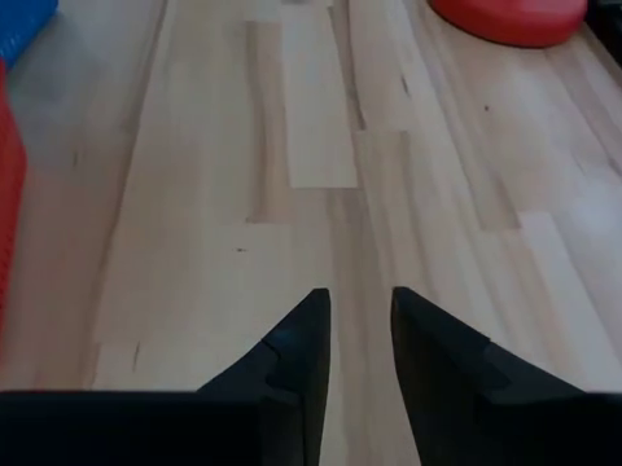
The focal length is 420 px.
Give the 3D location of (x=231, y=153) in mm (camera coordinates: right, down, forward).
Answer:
(-49, -49, 260)

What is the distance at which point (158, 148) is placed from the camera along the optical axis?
25.8 cm

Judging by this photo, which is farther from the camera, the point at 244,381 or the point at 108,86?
the point at 108,86

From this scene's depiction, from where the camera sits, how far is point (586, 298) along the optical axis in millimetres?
224

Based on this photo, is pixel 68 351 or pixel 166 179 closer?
pixel 68 351

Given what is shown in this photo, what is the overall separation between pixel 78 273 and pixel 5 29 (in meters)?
0.18

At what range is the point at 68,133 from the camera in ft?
0.85

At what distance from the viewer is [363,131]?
282 mm

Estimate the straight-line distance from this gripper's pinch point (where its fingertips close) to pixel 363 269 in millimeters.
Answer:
115

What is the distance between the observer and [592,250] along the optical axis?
0.24 meters

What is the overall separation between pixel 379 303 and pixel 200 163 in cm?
13.4

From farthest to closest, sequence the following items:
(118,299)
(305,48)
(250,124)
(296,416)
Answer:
(305,48), (250,124), (118,299), (296,416)

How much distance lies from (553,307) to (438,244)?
68mm

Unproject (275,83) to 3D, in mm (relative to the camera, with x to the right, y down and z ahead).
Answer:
(-25, -107, 301)

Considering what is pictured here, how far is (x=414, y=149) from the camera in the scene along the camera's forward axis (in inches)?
10.90

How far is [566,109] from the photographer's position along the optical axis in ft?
1.04

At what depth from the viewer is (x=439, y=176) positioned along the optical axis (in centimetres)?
26.5

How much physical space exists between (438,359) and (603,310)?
20.2cm

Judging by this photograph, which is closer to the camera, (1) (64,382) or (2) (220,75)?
(1) (64,382)

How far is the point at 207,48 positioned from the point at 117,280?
0.20m

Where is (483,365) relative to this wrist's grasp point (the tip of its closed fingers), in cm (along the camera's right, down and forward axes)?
(1.4, 0.2, -4.4)

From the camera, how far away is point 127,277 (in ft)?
0.68

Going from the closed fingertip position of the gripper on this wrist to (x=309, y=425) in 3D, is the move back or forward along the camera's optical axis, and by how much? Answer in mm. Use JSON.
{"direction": "back", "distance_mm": 42}

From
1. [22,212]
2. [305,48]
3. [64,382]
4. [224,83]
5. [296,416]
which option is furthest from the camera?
[305,48]

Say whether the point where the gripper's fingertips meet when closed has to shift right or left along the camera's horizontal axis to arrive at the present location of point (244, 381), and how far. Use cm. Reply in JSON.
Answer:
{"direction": "left", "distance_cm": 2.3}

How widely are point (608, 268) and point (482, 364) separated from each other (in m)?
0.22

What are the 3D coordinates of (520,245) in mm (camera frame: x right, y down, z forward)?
(122, 7, 240)
